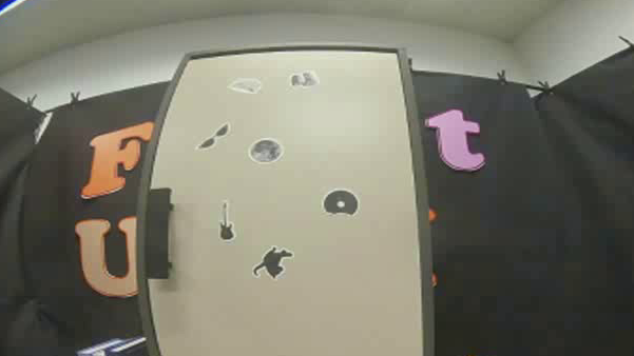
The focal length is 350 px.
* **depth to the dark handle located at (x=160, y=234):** 0.45 metres
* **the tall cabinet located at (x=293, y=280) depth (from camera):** 0.42 metres
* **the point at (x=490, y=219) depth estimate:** 1.03 metres
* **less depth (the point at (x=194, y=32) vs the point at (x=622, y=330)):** the point at (x=622, y=330)
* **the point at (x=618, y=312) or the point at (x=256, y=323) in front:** the point at (x=256, y=323)
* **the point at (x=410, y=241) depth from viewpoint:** 0.43 metres
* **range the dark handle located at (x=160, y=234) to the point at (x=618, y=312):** 1.24 metres
